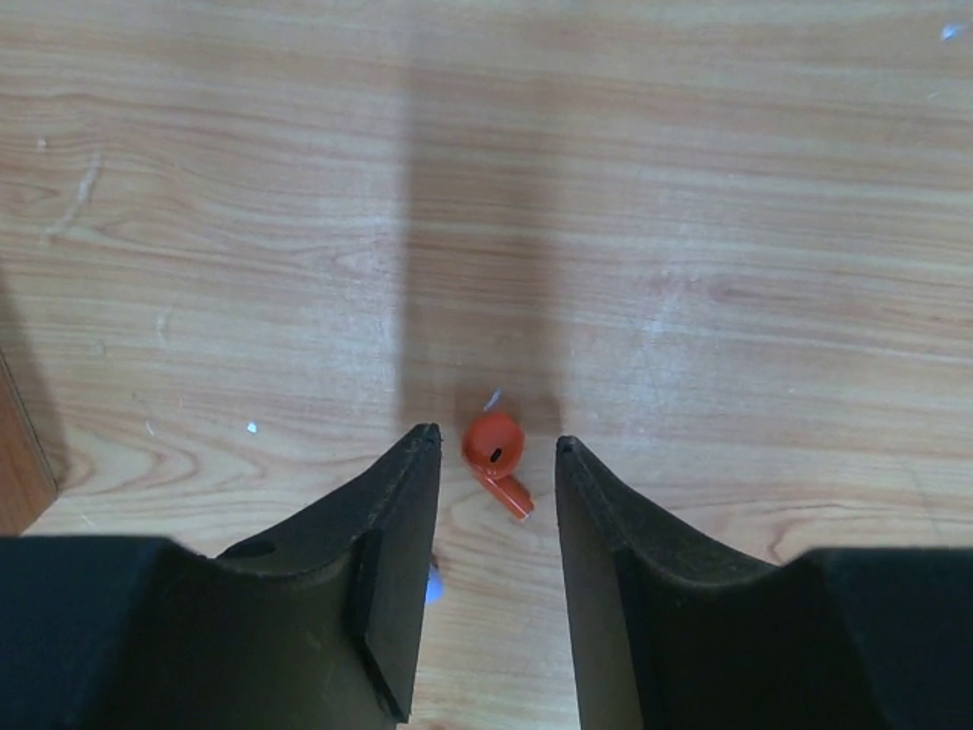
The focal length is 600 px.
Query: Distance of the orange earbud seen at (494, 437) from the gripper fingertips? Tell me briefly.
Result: The orange earbud seen at (494, 437) sits 0.4cm from the gripper's fingertips.
